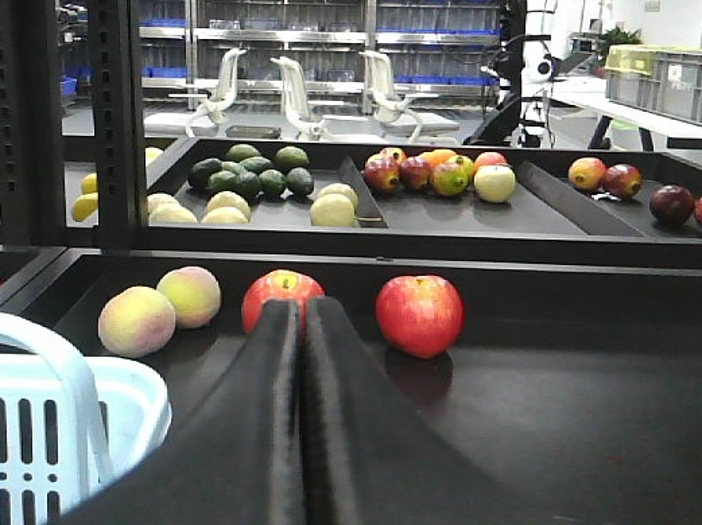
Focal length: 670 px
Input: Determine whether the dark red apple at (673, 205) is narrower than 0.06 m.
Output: No.
